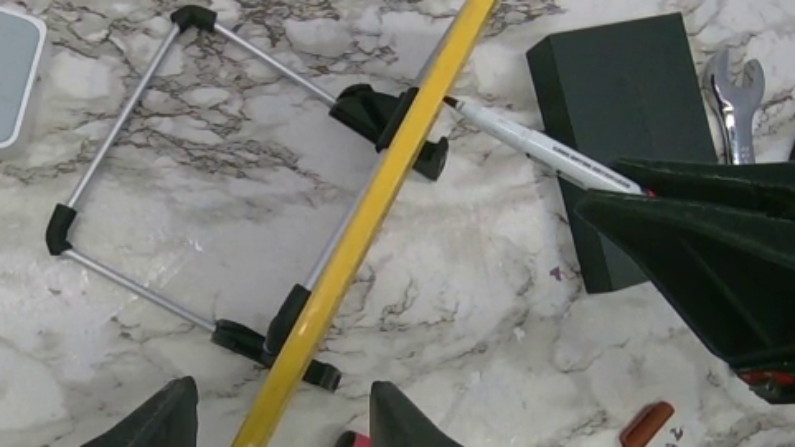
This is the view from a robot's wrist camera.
the white marker/the wrench closer to jaws	The white marker
the metal stand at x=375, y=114 forward separation from the jaw tips along the gripper's pointing direction	0.242 meters
fingertip-to-metal stand lateral offset	0.043 meters right
